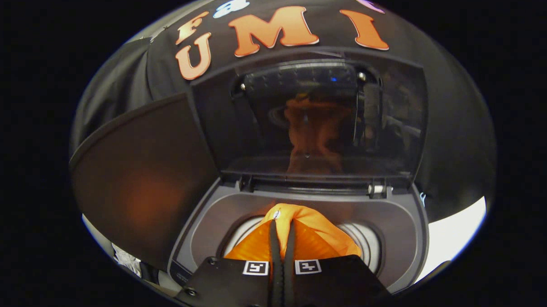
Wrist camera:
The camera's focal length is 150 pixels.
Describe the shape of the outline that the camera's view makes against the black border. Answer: Rounded, roughly oval
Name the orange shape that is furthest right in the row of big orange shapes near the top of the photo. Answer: The letter I
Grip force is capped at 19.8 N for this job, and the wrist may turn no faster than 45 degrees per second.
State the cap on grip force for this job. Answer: The grip force is capped at 19.8 N.
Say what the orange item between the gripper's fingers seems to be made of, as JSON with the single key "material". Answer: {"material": "fabric"}
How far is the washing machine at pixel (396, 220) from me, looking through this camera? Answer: about 13.7 centimeters
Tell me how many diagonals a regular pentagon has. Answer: A regular pentagon has five diagonals.
